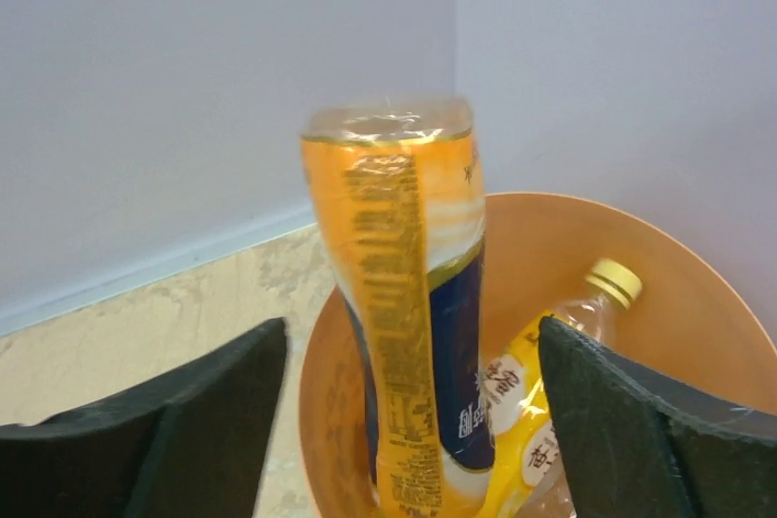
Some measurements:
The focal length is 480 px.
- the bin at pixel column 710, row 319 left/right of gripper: right
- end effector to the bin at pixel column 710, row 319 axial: 2.9 in
